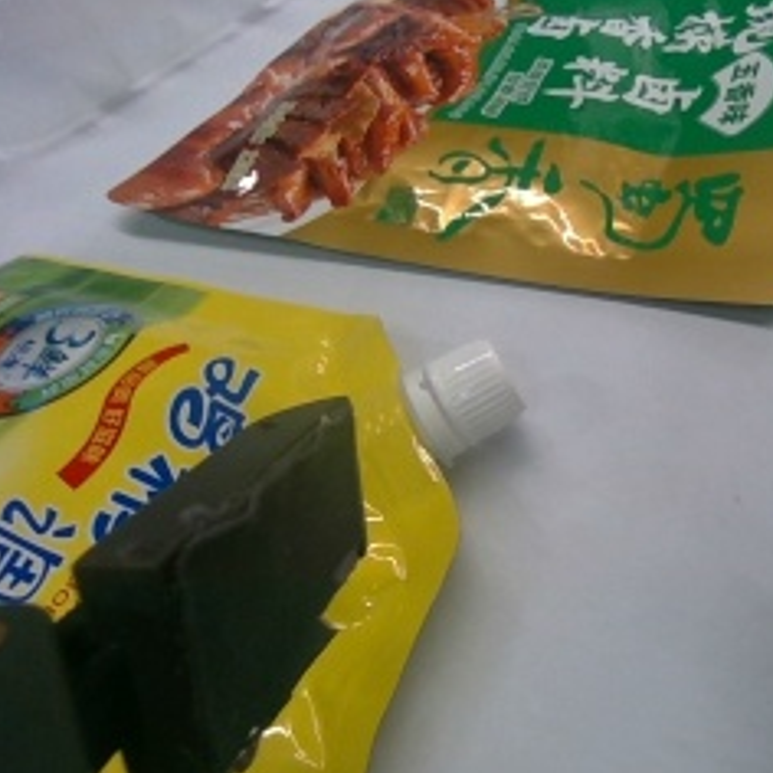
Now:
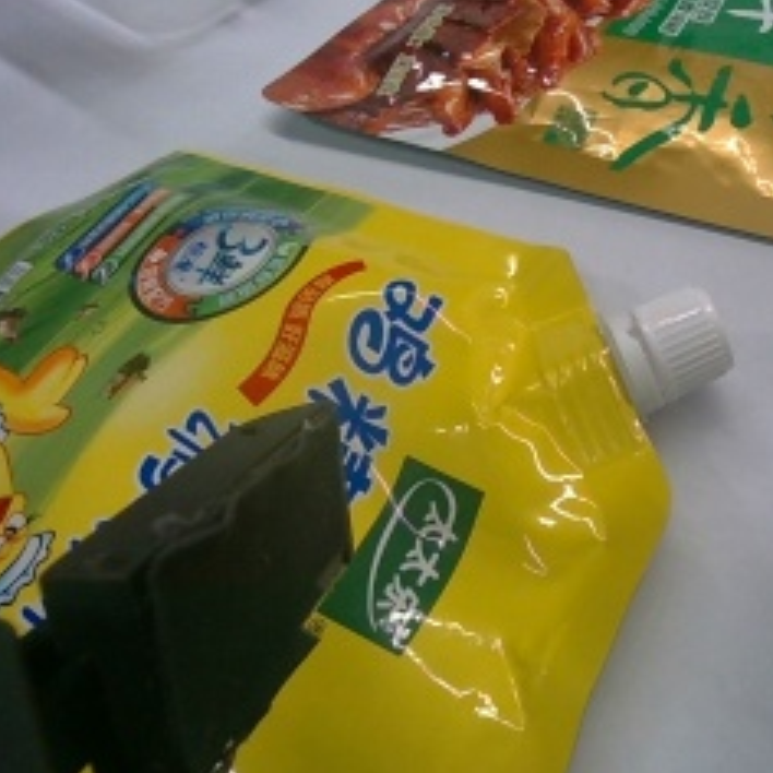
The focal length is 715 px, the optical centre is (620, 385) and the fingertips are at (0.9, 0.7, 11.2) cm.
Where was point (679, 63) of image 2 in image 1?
[498, 141]
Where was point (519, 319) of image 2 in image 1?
[331, 383]
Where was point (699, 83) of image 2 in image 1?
[515, 157]
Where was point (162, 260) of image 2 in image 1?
out of view
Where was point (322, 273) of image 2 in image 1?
[146, 358]
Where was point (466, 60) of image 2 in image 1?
[305, 152]
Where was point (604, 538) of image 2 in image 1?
[404, 576]
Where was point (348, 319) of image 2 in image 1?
[169, 398]
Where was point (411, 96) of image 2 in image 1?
[253, 188]
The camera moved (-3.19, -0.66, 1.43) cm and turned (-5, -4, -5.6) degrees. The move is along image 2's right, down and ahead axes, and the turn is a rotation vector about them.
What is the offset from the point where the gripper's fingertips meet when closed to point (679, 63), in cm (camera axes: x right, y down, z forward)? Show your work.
Match in image 1: (498, 141)
Lens distortion: small
With the camera's turn undone = (498, 141) rotated by (5, 4, 5.6) degrees = (573, 63)
Parallax in x = 573 − 679 = -106 px
Pixels from centre = 573 − 620 = -47 px
Depth = (focal length × move right − pixels from centre × move ahead) / parallax = (715 × (-3.19) − (-47) × 1.43) / (-106) = (-2280.85 − (-67.21)) / (-106) = -2213.64 / (-106) = 20.9 cm
Right of the camera = (x − centre x) × depth / focal length = (679 − 620) × 20.9 / 715 = 1.7 cm
Down from the camera = (y − centre y) × depth / focal length = (63 − 385) × 20.9 / 715 = -9.4 cm
From the fingertips = (right, down, depth) − fingertips = (1.7, -9.4, 20.9) − (0.9, 0.7, 11.2) = (0.8, -10.1, 9.7) cm
Would the fingertips close on that exact spot? no
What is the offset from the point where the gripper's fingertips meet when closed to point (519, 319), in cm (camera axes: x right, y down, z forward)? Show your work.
Match in image 1: (331, 383)
Lens distortion: small
With the camera's turn undone = (331, 383) rotated by (5, 4, 5.6) degrees = (391, 296)
Parallax in x = 391 − 519 = -128 px
Pixels from centre = 391 − 620 = -229 px
Depth = (focal length × move right − pixels from centre × move ahead) / parallax = (715 × (-3.19) − (-229) × 1.43) / (-128) = (-2280.85 − (-327.47)) / (-128) = -1953.38 / (-128) = 15.3 cm
Right of the camera = (x − centre x) × depth / focal length = (519 − 620) × 15.3 / 715 = -2.2 cm
Down from the camera = (y − centre y) × depth / focal length = (319 − 385) × 15.3 / 715 = -1.4 cm
From the fingertips = (right, down, depth) − fingertips = (-2.2, -1.4, 15.3) − (0.9, 0.7, 11.2) = (-3.1, -2.1, 4.1) cm
Would the fingertips close on that exact spot? no
